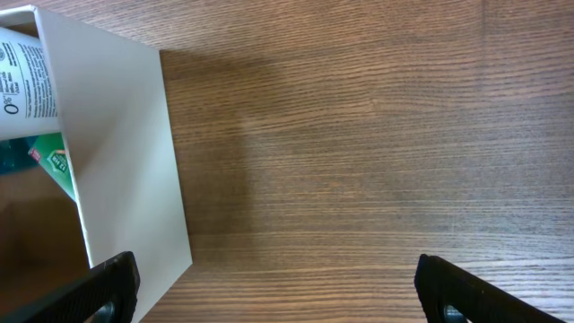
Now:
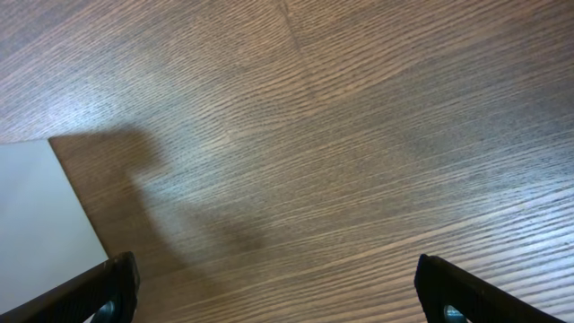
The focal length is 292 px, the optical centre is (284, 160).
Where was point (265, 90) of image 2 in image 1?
[430, 68]
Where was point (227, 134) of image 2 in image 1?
[371, 102]
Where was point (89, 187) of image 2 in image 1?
[187, 117]
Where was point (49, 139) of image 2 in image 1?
[160, 51]
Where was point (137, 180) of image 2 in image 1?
[248, 124]
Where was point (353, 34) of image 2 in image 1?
[549, 37]
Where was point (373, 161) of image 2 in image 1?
[516, 172]
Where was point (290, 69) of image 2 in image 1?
[465, 54]
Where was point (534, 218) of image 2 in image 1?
out of view
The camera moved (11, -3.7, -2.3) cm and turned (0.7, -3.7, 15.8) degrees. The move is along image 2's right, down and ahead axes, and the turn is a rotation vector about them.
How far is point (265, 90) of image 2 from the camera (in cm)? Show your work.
Match in image 1: (430, 68)
Lens distortion: small
With the camera's turn undone = (430, 68) rotated by (-0.7, 3.7, -15.8) degrees = (422, 29)
Parallax in x = 422 − 265 = 157 px
Pixels from centre = 422 − 284 = 138 px
Depth = (focal length × move right − pixels from centre × move ahead) / parallax = (292 × 11 − 138 × (-2.3)) / 157 = (3212 − (-317.4)) / 157 = 3529.4 / 157 = 22.5 cm
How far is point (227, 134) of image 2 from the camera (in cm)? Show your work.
Match in image 1: (371, 102)
Lens distortion: small
With the camera's turn undone = (371, 102) rotated by (-0.7, 3.7, -15.8) degrees = (372, 80)
Parallax in x = 372 − 227 = 145 px
Pixels from centre = 372 − 284 = 88 px
Depth = (focal length × move right − pixels from centre × move ahead) / parallax = (292 × 11 − 88 × (-2.3)) / 145 = (3212 − (-202.4)) / 145 = 3414.4 / 145 = 23.5 cm
